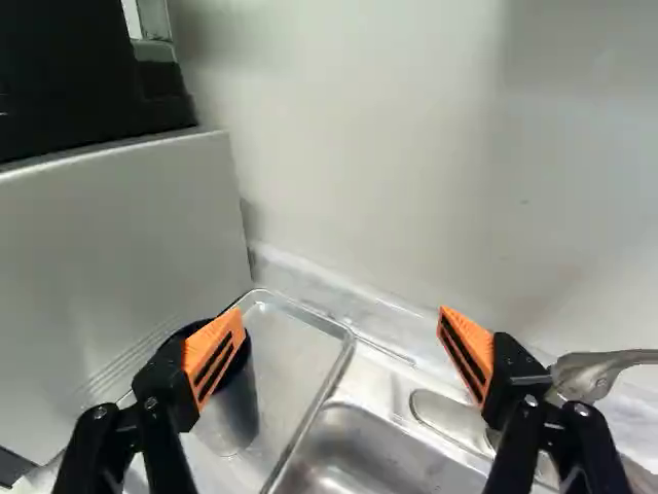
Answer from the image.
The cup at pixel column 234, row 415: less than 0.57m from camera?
Yes.
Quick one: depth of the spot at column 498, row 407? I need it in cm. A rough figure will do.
11cm.
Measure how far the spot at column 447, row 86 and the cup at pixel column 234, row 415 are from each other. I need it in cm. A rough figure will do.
41cm.
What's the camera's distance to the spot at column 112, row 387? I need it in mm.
305mm.
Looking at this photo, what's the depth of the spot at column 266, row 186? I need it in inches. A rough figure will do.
18in.
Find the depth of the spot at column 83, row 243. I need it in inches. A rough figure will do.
9in.
